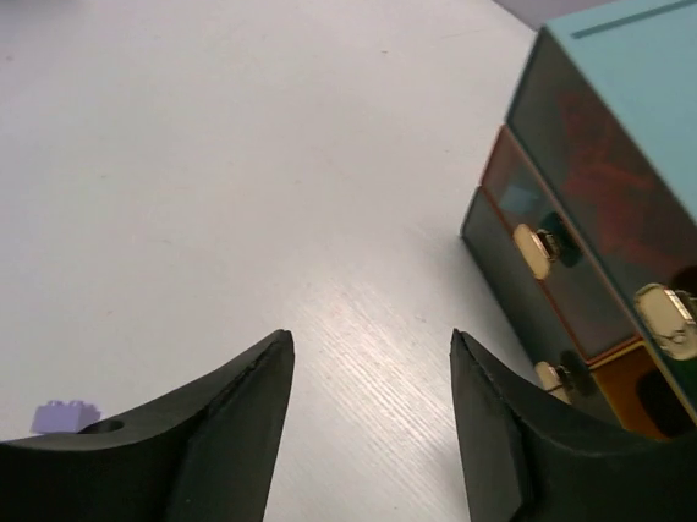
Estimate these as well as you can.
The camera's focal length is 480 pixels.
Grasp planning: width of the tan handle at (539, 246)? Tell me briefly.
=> I'd say 0.9 inches.
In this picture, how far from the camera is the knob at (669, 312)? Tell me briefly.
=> The knob at (669, 312) sits about 8.9 inches away.
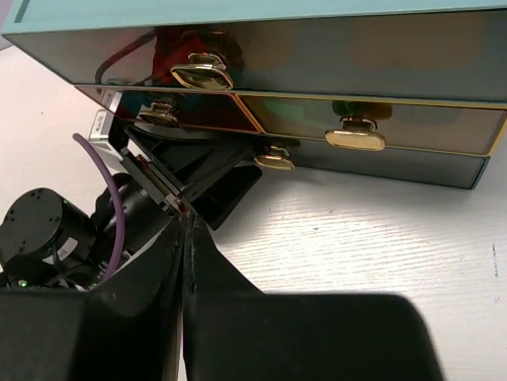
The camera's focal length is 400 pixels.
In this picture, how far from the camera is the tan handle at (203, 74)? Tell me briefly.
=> The tan handle at (203, 74) sits about 9.7 inches away.
